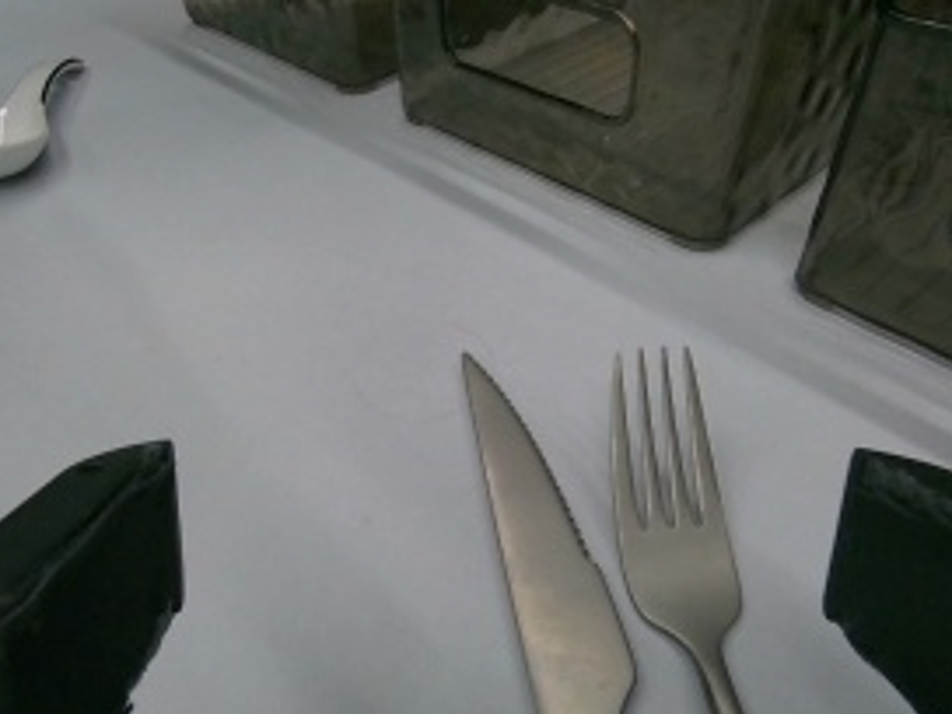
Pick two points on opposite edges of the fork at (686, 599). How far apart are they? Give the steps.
Physical size ≈ 2.2 cm
Opposite edges: (637, 610), (740, 588)
Size in the image = sqrt((740 - 637)^2 + (610 - 588)^2) = 105 px
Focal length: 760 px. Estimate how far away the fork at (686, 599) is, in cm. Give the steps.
Distance from the camera = focal length * physical size / size in the image = 760 * 2.2 / 105 = 15.9 cm
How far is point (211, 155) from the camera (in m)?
0.307
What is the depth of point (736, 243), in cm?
23.5
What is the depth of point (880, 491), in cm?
7.6
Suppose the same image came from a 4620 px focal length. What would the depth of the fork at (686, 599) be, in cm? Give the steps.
Distance from the camera = focal length * physical size / size in the image = 4620 * 2.2 / 105 = 96.8 cm
